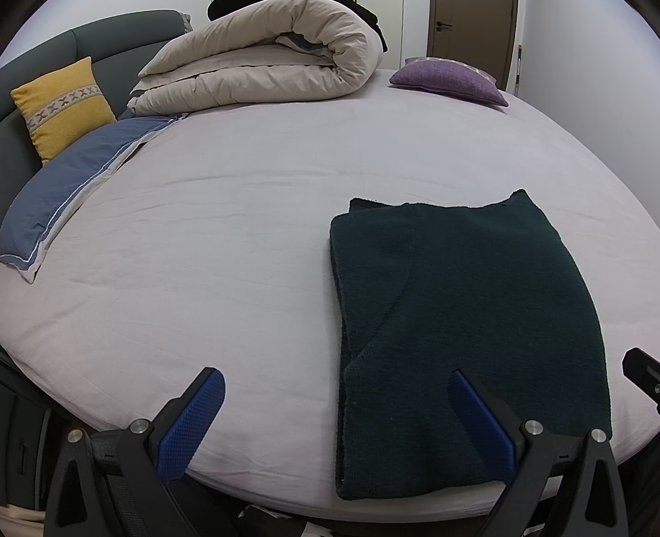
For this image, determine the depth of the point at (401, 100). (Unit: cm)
66.5cm
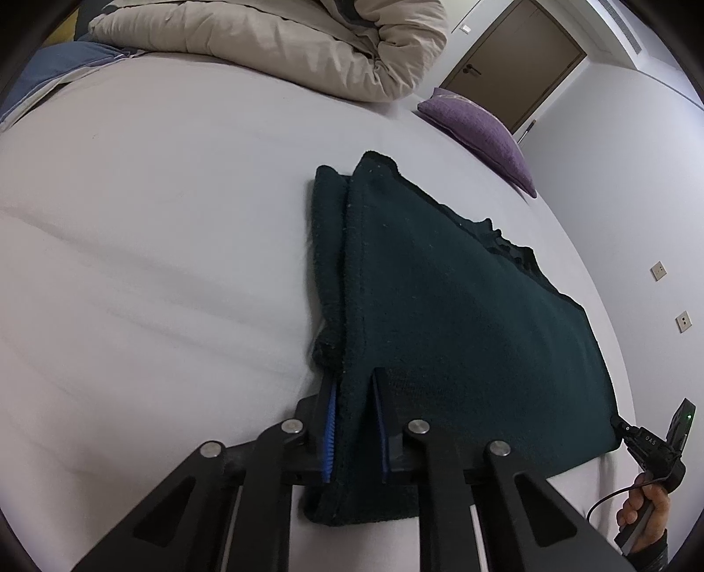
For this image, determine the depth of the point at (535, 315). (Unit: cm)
22.8cm
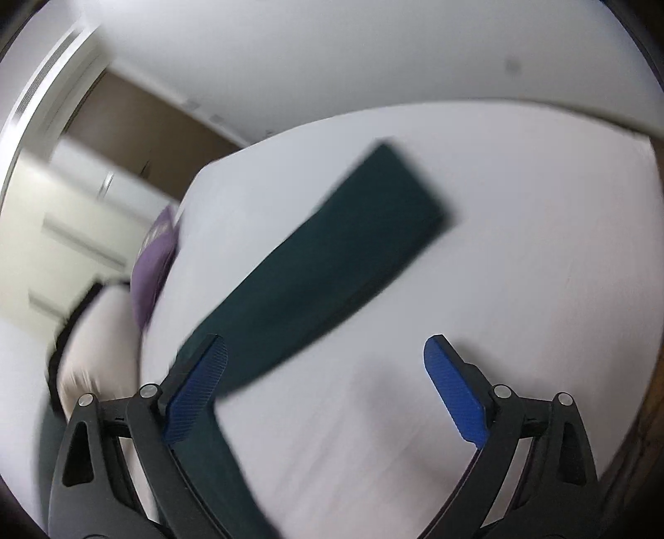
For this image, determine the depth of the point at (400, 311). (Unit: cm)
17.6cm
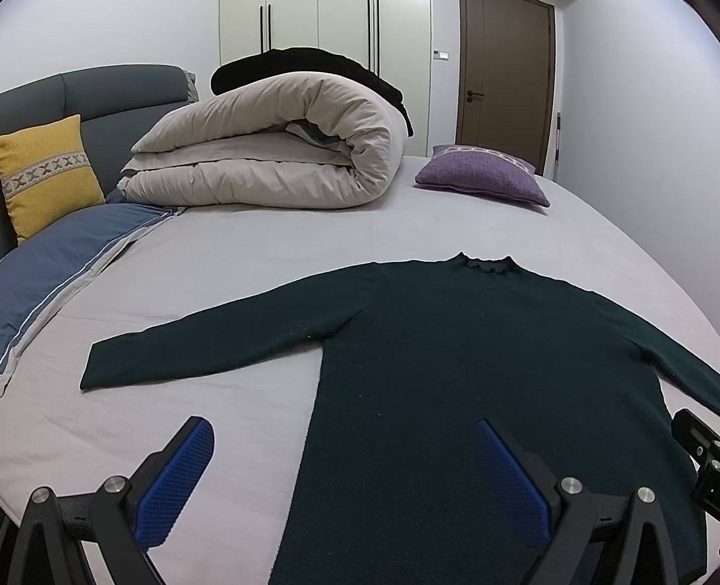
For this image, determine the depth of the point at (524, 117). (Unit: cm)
231.4cm
